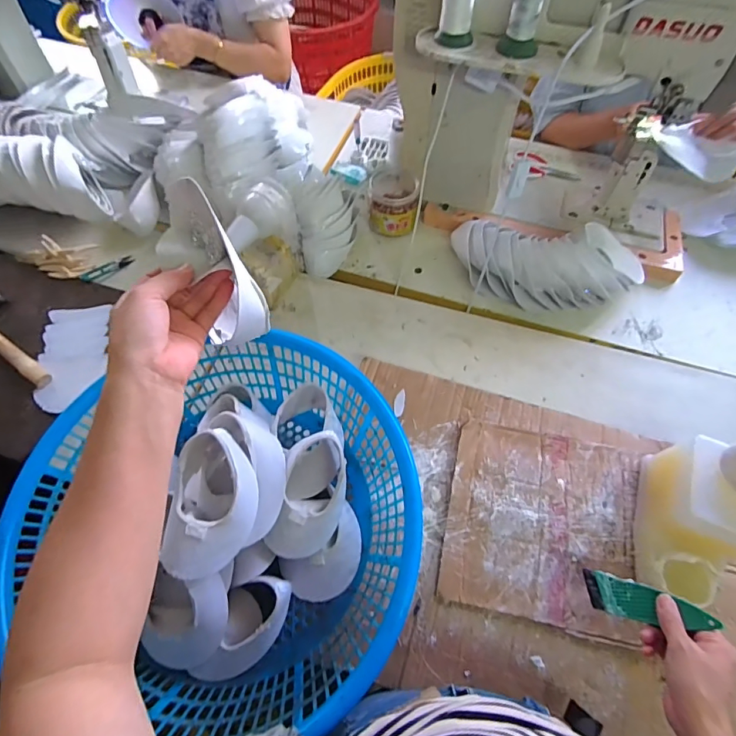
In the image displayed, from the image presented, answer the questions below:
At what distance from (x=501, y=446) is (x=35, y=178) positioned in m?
0.958

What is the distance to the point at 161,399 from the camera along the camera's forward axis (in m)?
0.337

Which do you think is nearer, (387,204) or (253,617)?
(253,617)

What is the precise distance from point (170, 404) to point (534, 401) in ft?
1.960

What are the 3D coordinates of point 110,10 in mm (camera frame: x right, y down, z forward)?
(-594, -825, 1032)

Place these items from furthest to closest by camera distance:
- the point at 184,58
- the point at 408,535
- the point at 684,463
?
1. the point at 184,58
2. the point at 684,463
3. the point at 408,535

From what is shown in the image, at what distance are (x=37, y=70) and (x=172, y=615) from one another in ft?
4.262

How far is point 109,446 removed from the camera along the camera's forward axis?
314mm

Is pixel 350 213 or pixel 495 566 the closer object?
pixel 495 566

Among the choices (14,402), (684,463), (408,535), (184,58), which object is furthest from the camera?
(184,58)

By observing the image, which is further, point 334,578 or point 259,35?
point 259,35

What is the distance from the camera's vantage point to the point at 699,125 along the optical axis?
77.8 centimetres

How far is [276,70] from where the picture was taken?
117.5 cm

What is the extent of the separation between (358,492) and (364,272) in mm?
452

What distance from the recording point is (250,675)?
57.3 centimetres

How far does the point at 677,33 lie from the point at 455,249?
0.432 meters

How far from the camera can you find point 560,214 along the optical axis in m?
0.925

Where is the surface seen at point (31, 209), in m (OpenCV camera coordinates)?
(-0.688, -0.323, 0.910)

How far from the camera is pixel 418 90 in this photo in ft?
2.645

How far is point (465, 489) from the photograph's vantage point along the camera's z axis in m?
0.647

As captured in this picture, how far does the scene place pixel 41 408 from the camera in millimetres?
737

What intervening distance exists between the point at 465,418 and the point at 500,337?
18.2 centimetres

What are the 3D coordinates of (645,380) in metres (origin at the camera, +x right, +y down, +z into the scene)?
(0.471, 0.021, 0.747)
